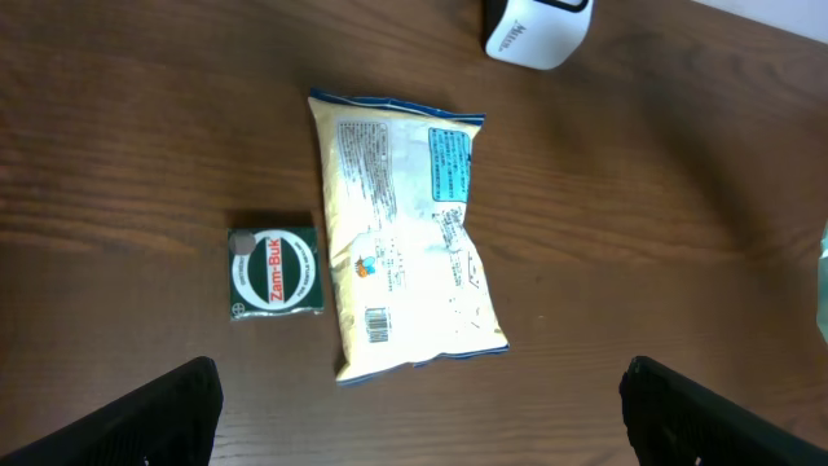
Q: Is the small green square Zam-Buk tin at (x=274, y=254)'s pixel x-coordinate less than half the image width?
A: Yes.
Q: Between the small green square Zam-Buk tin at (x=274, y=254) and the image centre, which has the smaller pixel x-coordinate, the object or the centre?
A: The object.
